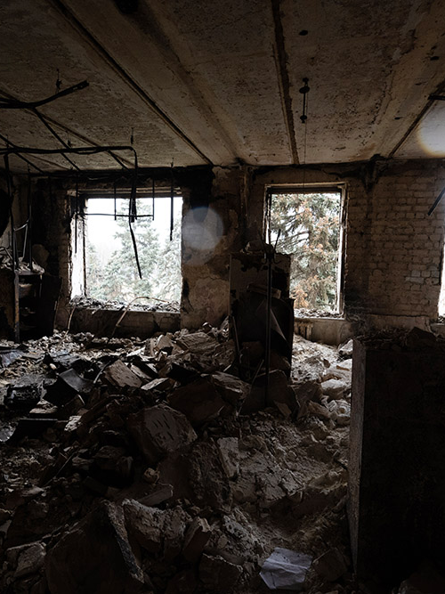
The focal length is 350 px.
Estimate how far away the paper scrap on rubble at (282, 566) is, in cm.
168.1
